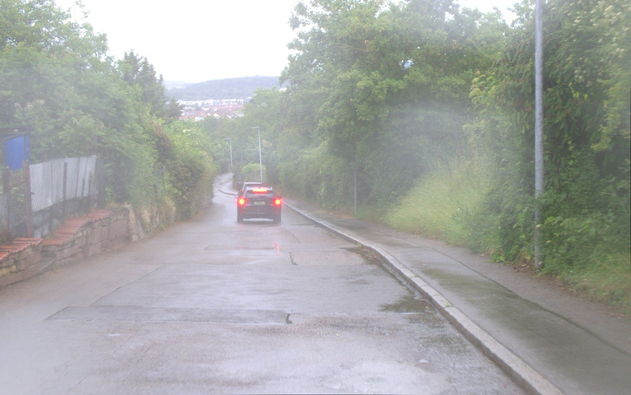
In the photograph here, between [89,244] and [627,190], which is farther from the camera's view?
[89,244]

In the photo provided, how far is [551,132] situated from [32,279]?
7.66m

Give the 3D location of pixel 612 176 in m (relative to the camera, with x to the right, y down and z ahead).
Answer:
(4.29, -0.24, 16.17)

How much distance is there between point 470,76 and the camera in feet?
114

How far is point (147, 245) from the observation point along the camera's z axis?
1038 inches

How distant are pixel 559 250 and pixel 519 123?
2688 millimetres

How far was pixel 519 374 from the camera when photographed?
8.53 meters

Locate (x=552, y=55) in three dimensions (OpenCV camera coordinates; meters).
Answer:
(3.19, -1.83, 15.06)

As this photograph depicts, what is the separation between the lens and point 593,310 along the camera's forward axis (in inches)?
465

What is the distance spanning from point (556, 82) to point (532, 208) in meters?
2.07

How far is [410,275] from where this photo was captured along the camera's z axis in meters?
17.4

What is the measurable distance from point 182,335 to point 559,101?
674 centimetres

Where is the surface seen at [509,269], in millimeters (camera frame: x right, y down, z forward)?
(2955, 1131, 16961)

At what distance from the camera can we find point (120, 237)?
77.5 feet

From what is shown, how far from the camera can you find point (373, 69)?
3536 centimetres

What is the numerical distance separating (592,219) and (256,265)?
8010 millimetres

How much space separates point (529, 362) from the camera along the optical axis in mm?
8774

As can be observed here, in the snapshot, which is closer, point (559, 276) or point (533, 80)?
point (559, 276)

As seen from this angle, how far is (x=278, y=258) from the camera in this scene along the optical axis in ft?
75.6

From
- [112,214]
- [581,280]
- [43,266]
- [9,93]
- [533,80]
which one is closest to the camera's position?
[581,280]

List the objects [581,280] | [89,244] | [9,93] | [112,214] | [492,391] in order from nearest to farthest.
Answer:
1. [492,391]
2. [581,280]
3. [89,244]
4. [112,214]
5. [9,93]

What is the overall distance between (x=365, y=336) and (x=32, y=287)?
6.28 meters

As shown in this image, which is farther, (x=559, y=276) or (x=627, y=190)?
(x=559, y=276)
